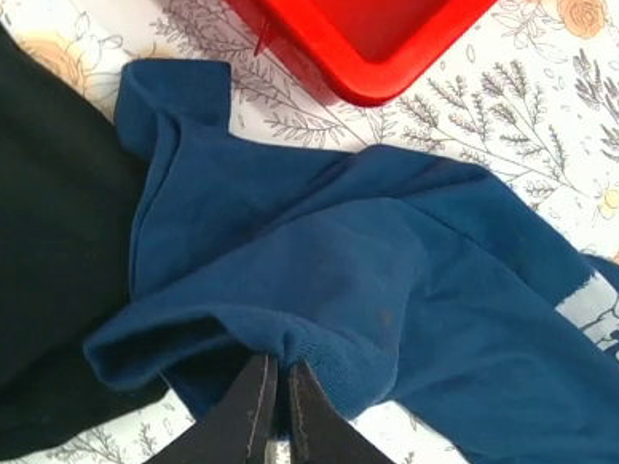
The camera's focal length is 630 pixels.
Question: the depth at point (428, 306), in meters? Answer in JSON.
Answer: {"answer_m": 0.307}

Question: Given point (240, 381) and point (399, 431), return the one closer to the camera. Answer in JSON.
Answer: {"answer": "point (240, 381)"}

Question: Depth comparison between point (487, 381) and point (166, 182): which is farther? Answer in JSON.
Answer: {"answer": "point (487, 381)"}

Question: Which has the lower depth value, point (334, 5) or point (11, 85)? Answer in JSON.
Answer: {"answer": "point (11, 85)"}

